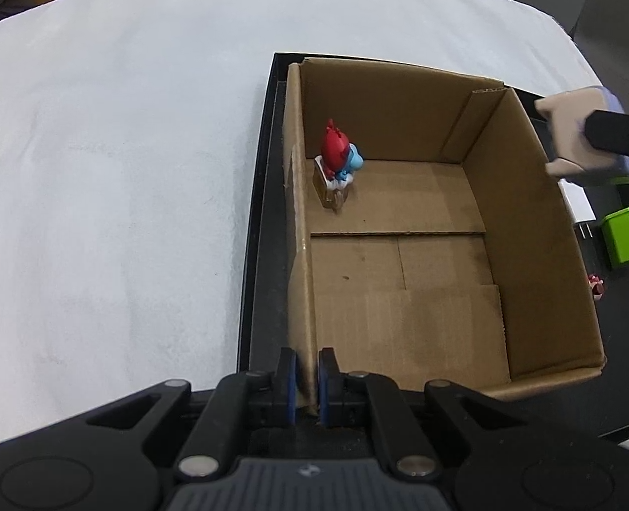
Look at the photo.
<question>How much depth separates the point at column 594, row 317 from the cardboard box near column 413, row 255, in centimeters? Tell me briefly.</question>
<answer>Estimated 10 cm.</answer>
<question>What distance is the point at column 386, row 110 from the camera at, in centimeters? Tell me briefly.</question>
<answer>Maybe 24 cm.</answer>
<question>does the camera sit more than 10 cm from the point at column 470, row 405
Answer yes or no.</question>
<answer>no</answer>
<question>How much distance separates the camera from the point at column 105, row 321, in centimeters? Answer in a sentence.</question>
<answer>That's 23 cm.</answer>
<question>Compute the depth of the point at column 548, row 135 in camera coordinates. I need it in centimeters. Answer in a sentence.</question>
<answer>I'd say 34 cm.</answer>
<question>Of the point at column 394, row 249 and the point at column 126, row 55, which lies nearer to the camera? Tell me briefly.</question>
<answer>Closer: the point at column 394, row 249</answer>
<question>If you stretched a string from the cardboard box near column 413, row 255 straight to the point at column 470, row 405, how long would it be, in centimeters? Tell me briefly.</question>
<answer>Close to 18 cm.</answer>
